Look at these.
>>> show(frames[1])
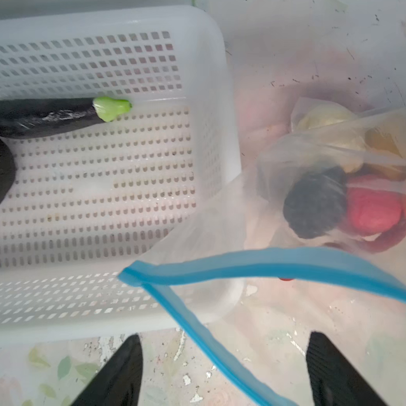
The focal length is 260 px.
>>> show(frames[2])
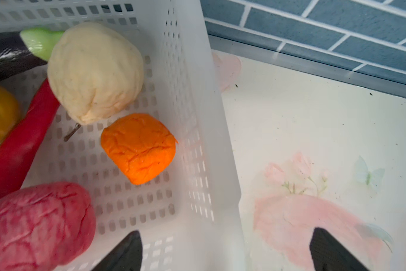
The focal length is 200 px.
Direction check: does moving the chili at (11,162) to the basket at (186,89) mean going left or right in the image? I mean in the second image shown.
Right
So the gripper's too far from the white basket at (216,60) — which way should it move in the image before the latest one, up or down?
Up
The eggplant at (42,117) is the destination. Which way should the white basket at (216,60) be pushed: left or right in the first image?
Left
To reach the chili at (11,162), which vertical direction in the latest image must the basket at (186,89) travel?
Down
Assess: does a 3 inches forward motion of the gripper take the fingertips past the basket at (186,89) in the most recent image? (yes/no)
No
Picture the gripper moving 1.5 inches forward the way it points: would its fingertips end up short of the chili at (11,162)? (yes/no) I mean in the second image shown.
Yes
